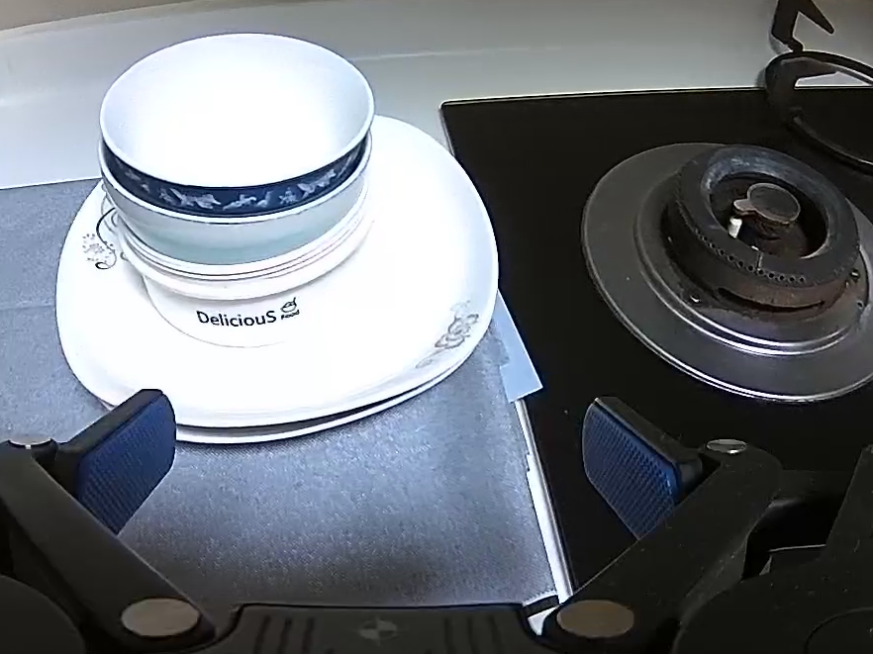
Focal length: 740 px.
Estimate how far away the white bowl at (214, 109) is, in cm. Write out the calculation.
Actual size ≈ 12.2 cm
Opposite edges: (101, 111), (373, 111)
Apparent size = 373 - 101 = 272 px
Distance from the camera = focal length × actual size / apparent size = 740 × 12.2 / 272 = 33.2 cm
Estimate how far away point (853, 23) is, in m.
0.578
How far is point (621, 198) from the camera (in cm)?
44.3
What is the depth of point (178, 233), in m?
0.299
